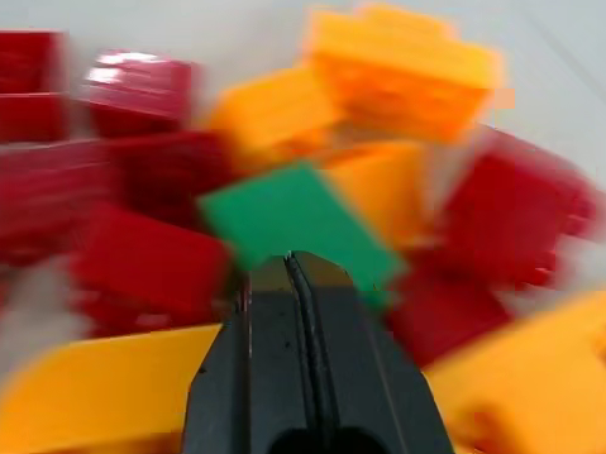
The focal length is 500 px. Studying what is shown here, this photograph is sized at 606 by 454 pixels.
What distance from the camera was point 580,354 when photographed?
0.357ft

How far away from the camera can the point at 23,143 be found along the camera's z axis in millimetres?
136

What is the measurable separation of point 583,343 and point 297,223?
0.218 ft

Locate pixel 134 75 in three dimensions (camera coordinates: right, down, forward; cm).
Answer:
(-4.8, -4.3, 13.8)

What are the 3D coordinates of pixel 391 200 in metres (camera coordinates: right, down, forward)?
(0.024, -0.007, 0.137)

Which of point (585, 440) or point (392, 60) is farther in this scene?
point (392, 60)

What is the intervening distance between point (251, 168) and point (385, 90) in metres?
0.051

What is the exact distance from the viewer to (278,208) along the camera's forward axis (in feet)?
0.380

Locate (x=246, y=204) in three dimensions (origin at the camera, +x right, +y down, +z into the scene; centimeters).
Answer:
(-1.3, -0.5, 11.5)

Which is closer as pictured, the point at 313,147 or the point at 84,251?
the point at 84,251

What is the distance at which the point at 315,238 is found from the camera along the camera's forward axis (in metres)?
0.112

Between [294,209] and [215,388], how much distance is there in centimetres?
6.1

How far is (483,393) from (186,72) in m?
0.113

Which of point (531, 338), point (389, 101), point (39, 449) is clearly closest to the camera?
point (39, 449)

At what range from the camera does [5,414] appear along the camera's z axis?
0.081 m

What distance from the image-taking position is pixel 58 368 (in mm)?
86

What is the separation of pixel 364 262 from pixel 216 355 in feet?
0.165

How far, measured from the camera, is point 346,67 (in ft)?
0.485

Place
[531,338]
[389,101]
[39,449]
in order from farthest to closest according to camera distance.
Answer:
[389,101] > [531,338] > [39,449]

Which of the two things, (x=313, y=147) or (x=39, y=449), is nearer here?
(x=39, y=449)

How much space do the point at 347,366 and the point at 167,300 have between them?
4.8 cm

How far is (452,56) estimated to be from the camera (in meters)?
0.152

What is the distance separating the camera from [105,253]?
0.330 ft
